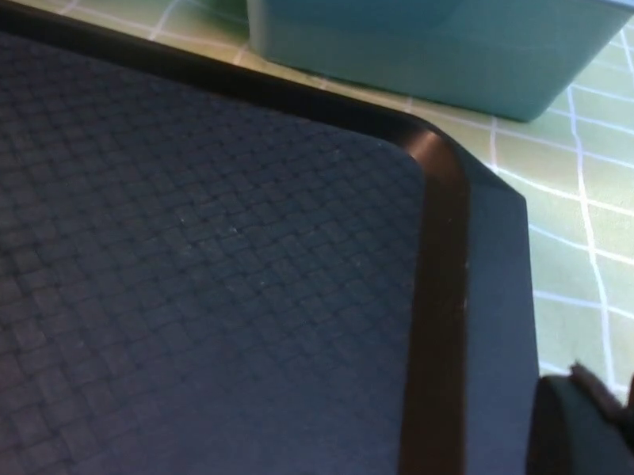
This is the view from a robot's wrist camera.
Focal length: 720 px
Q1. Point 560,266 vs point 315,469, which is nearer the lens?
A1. Point 315,469.

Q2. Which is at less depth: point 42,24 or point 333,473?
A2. Point 333,473.

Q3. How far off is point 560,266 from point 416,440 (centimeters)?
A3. 13.5 centimetres.

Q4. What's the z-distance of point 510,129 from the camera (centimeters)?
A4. 41.8 centimetres.

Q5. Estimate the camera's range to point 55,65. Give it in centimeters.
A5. 36.6 centimetres.

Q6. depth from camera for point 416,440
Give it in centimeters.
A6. 25.2 centimetres.

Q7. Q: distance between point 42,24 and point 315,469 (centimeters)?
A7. 26.7 centimetres.

